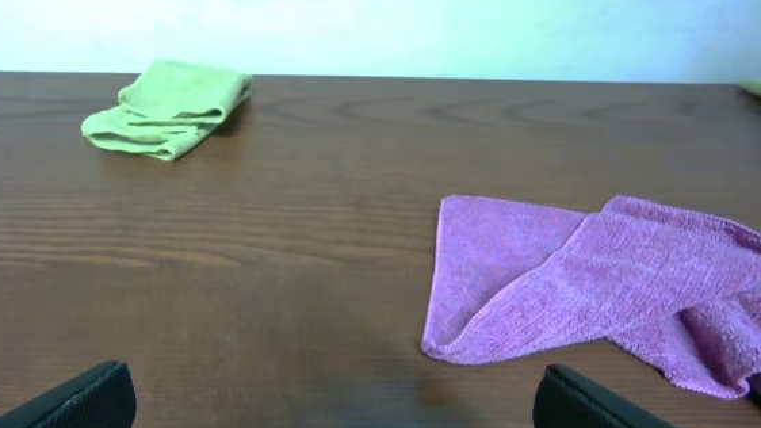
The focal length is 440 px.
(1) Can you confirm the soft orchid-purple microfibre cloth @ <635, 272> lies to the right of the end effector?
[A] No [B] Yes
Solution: [B]
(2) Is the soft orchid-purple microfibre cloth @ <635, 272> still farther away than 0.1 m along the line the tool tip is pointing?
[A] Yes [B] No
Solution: [A]
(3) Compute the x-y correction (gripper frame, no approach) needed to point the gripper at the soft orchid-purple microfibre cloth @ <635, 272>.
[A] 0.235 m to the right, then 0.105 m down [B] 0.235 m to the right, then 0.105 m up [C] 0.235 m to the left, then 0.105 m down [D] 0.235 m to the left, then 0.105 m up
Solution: [A]
